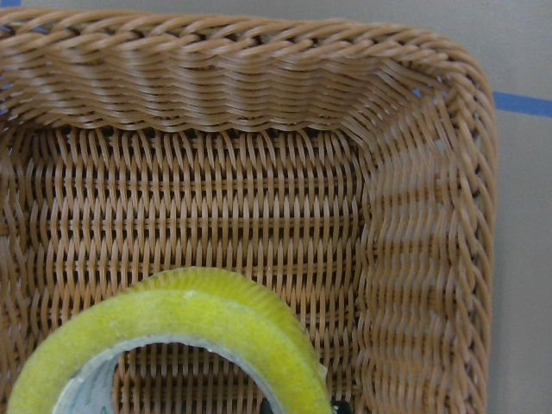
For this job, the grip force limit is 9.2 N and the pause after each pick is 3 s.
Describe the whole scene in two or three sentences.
A brown woven container with a braided rim is seen from above, resting on a grey surface marked with blue strips. A curved, ring-like yellow object with a pale inner face is in the lower part of the view, in front of the woven base.
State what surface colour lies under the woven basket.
Grey, with blue strips
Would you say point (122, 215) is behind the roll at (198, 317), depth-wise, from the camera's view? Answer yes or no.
Yes
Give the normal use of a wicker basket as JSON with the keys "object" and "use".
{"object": "wicker basket", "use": "holding, storing or carrying items"}
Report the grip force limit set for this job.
9.2 N
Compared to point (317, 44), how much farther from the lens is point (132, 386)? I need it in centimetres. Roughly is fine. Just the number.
5
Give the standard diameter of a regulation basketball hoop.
18 inches (about 46 cm)
